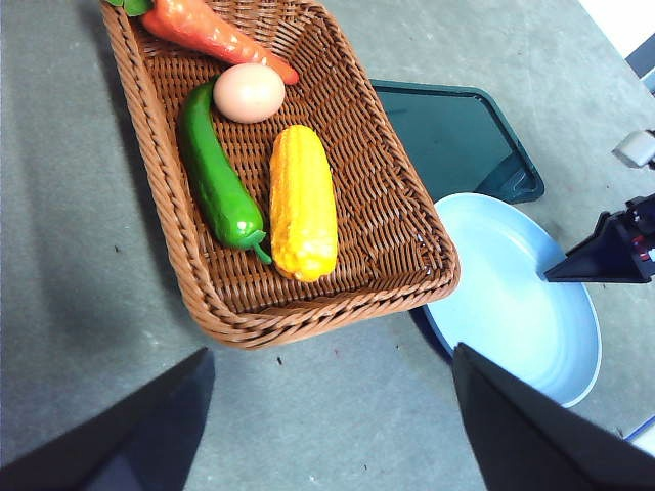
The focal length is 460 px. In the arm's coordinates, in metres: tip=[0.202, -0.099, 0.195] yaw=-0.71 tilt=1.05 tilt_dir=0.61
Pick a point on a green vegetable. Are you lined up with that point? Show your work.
Green vegetable: at (216, 179)
Going straight down, the gripper lands at: (207, 482)
Error right in the picture ≈ -0.032 m
Error up in the picture ≈ 0.170 m
Picture right, in the arm's axes = (cos(yaw), sin(yaw)) = (cos(-0.71), sin(-0.71)) = (0.758, -0.652)
Picture up, in the arm's axes = (-sin(yaw), cos(yaw)) = (0.652, 0.758)
Move = error right × picture right + error up × picture up = -0.032 × (0.758, -0.652) + 0.170 × (0.652, 0.758) = (0.087, 0.150) m
Target = tip + move = (0.202, -0.099) + (0.087, 0.150) = (0.289, 0.051) m
Length of the move = √(0.087² + 0.150²) = 0.173 m
Lined up (within 0.02 m)? 0.173 ≥ 0.02, so no
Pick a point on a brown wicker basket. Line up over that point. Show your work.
Brown wicker basket: at (144, 153)
Going straight down, the gripper lands at: (207, 482)
Error right in the picture ≈ -0.074 m
Error up in the picture ≈ 0.152 m
Picture right, in the arm's axes = (cos(yaw), sin(yaw)) = (cos(-0.71), sin(-0.71)) = (0.758, -0.652)
Picture up, in the arm's axes = (-sin(yaw), cos(yaw)) = (0.652, 0.758)
Move = error right × picture right + error up × picture up = -0.074 × (0.758, -0.652) + 0.152 × (0.652, 0.758) = (0.043, 0.163) m
Target = tip + move = (0.202, -0.099) + (0.043, 0.163) = (0.245, 0.064) m
Length of the move = √(0.043² + 0.163²) = 0.169 m
Lined up before moving (within 0.02 m)? 0.169 ≥ 0.02, so no
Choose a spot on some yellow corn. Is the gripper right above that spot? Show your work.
Yellow corn: at (304, 205)
Going straight down, the gripper lands at: (207, 482)
Error right in the picture ≈ 0.025 m
Error up in the picture ≈ 0.156 m
Picture right, in the arm's axes = (cos(yaw), sin(yaw)) = (cos(-0.71), sin(-0.71)) = (0.758, -0.652)
Picture up, in the arm's axes = (-sin(yaw), cos(yaw)) = (0.652, 0.758)
Move = error right × picture right + error up × picture up = 0.025 × (0.758, -0.652) + 0.156 × (0.652, 0.758) = (0.121, 0.102) m
Target = tip + move = (0.202, -0.099) + (0.121, 0.102) = (0.323, 0.003) m
Length of the move = √(0.121² + 0.102²) = 0.158 m
Lined up (within 0.02 m)? 0.158 ≥ 0.02, so no
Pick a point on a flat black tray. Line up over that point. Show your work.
Flat black tray: at (440, 134)
Going straight down, the gripper lands at: (207, 482)
Error right in the picture ≈ 0.194 m
Error up in the picture ≈ 0.358 m
Picture right, in the arm's axes = (cos(yaw), sin(yaw)) = (cos(-0.71), sin(-0.71)) = (0.758, -0.652)
Picture up, in the arm's axes = (-sin(yaw), cos(yaw)) = (0.652, 0.758)
Move = error right × picture right + error up × picture up = 0.194 × (0.758, -0.652) + 0.358 × (0.652, 0.758) = (0.380, 0.145) m
Target = tip + move = (0.202, -0.099) + (0.380, 0.145) = (0.582, 0.046) m
Length of the move = √(0.380² + 0.145²) = 0.407 m
Lined up before moving (within 0.02 m)? 0.407 ≥ 0.02, so no
